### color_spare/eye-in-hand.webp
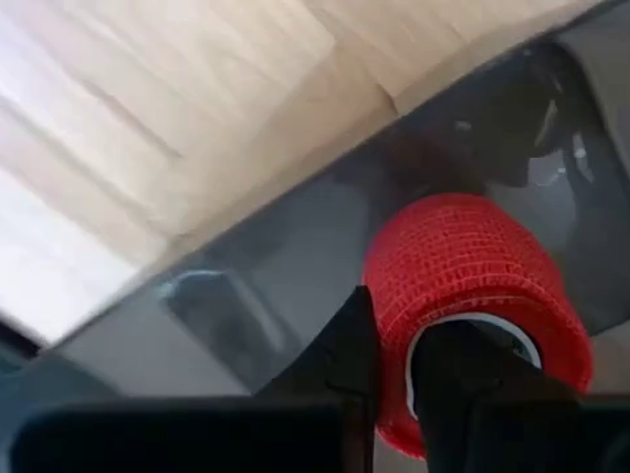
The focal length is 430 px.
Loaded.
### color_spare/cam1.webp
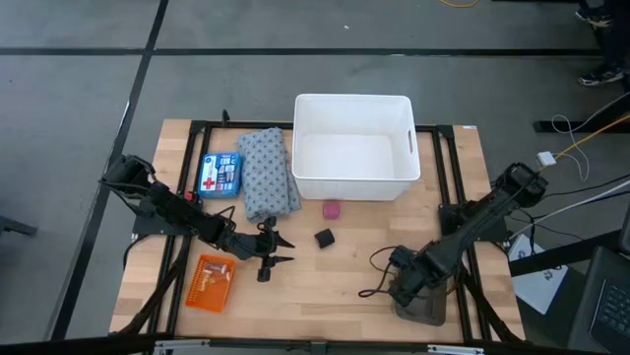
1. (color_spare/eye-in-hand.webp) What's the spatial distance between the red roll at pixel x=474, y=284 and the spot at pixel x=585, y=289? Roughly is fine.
112 mm.
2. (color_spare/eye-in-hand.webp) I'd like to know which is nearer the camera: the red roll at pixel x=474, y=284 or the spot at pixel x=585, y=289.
The red roll at pixel x=474, y=284.
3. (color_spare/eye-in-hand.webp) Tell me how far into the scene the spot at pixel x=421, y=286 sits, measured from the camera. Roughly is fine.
82 mm.
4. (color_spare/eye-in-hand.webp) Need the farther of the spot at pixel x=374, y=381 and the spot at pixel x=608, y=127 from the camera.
The spot at pixel x=608, y=127.
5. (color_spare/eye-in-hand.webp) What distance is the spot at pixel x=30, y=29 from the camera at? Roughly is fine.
144 mm.
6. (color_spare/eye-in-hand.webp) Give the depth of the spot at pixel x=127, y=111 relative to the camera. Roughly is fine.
151 mm.
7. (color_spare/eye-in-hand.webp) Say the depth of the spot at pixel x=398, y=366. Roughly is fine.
83 mm.
